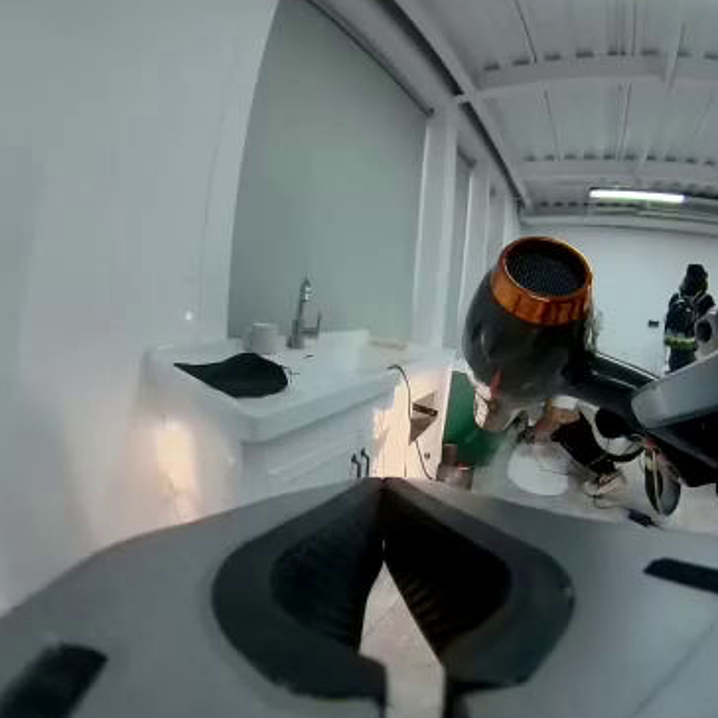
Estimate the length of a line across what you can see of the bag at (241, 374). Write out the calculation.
True size ≈ 21.7 cm
Edges: (190, 374), (287, 374)
Size in the image = 287 - 190 = 97 px
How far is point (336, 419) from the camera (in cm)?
64.3
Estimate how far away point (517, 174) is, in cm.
326.7
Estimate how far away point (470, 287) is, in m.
2.904
